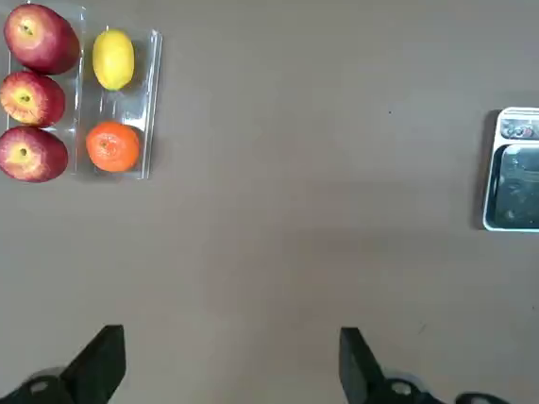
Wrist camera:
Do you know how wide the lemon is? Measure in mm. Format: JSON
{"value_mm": 58}

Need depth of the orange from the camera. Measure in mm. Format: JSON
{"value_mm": 524}

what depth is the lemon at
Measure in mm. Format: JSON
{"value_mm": 501}

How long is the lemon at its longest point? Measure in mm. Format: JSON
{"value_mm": 82}

